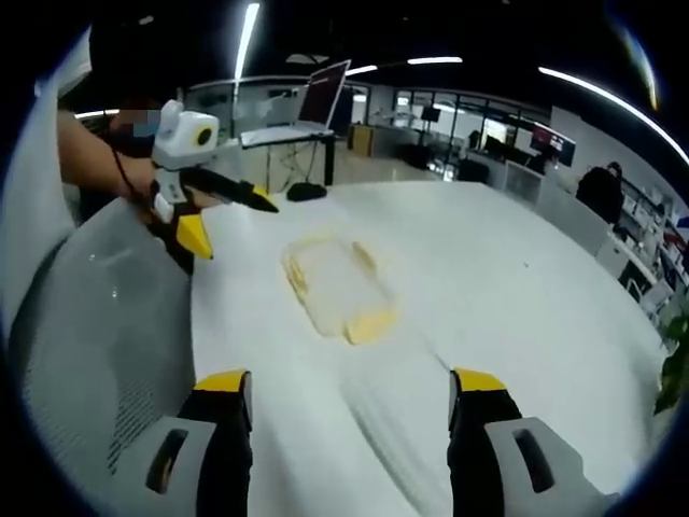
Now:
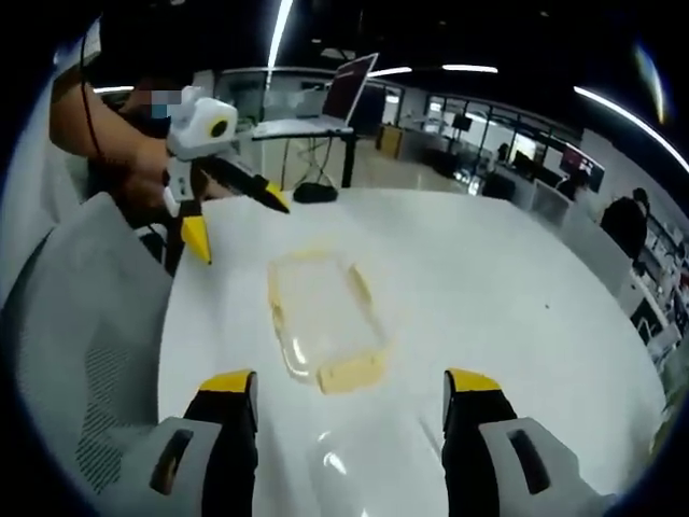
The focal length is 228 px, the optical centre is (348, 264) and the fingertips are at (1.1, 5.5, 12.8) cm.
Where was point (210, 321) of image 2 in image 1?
[229, 308]
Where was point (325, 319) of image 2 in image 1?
[340, 288]
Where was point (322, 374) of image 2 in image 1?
[346, 331]
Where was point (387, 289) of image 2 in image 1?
[388, 261]
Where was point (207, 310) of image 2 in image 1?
[225, 299]
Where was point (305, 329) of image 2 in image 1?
[325, 297]
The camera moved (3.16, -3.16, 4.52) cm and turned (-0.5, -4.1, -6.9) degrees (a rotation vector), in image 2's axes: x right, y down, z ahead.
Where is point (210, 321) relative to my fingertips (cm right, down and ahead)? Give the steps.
In image 1: (229, 308)
Lens distortion: too large to triangulate
Estimated depth ≈ 21.9 cm
Right of the camera ≈ -15.7 cm
Down from the camera ≈ 6.5 cm
From the fingertips = (right, down, depth) − fingertips = (-15.7, 6.5, 21.9) − (1.1, 5.5, 12.8) = (-16.8, 1.0, 9.1) cm
Would closing now pinch that exact spot? no
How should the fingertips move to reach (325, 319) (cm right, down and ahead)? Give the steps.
In image 1: (340, 288)
Lens distortion: small
Corrected for the turn = (340, 288) rotated by (0.5, 4.1, 6.9) degrees = (354, 286)
Parallax in y = 286 − 319 = -33 px
Pixels from centre = 286 − 264 = 22 px
Depth = (focal length × move down − pixels from centre × move ahead) ÷ parallax = (228 × (-3.16) − 22 × 4.52) ÷ (-33) = (-720.48 − 99.44) ÷ (-33) = -819.92 ÷ (-33) = 24.8 cm
Right of the camera ≈ -2.6 cm
Down from the camera ≈ 6.1 cm
From the fingertips = (right, down, depth) − fingertips = (-2.6, 6.1, 24.8) − (1.1, 5.5, 12.8) = (-3.7, 0.6, 12.0) cm
Would closing now pinch that exact spot? no
